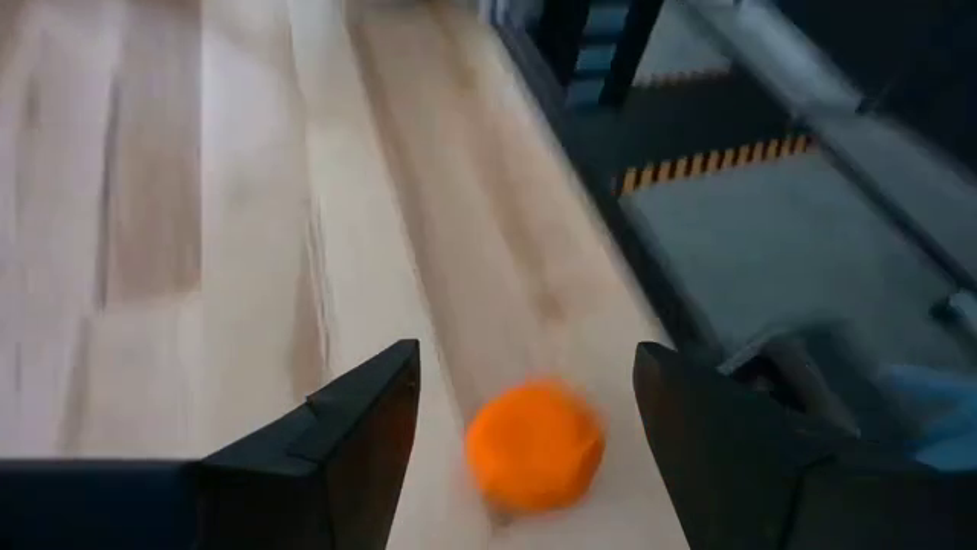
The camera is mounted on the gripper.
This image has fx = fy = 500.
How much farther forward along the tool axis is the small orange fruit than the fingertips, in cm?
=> 3.3 centimeters
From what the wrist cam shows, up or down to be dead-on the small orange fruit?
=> down
